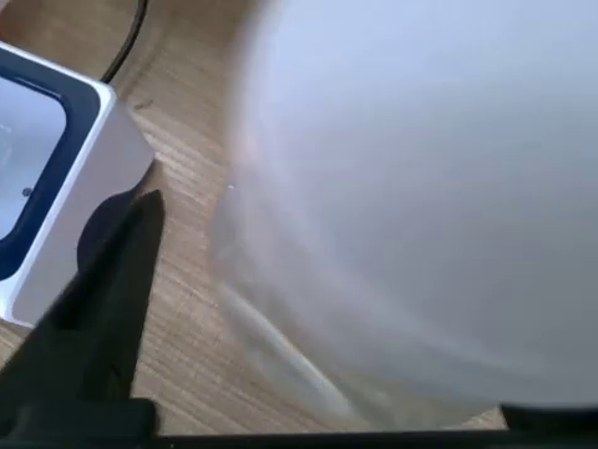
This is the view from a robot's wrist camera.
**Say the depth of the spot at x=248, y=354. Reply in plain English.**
The depth of the spot at x=248, y=354 is 21.0 centimetres.

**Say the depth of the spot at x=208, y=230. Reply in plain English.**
The depth of the spot at x=208, y=230 is 22.3 centimetres.

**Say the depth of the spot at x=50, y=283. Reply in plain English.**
The depth of the spot at x=50, y=283 is 17.0 centimetres.

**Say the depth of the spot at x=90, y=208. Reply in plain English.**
The depth of the spot at x=90, y=208 is 17.9 centimetres.

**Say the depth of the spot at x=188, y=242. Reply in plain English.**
The depth of the spot at x=188, y=242 is 22.1 centimetres.

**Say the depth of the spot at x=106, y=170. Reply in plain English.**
The depth of the spot at x=106, y=170 is 18.1 centimetres.

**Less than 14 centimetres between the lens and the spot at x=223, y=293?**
Nope

